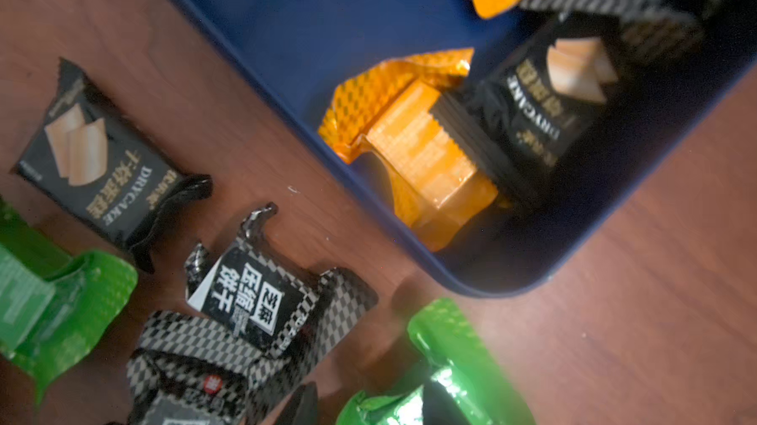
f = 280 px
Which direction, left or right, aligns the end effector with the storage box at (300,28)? Should be left.
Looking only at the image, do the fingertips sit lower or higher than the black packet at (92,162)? The fingertips are lower in the image.
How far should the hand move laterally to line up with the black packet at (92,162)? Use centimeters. For the black packet at (92,162): 12 centimeters left.
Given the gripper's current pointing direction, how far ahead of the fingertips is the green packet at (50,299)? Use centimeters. About 3 centimeters, forward only.
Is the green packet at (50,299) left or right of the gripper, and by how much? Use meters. Best guess: 0.14 meters left.
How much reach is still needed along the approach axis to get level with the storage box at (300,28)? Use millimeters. Around 97 millimeters to go.
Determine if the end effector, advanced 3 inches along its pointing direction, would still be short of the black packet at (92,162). No.
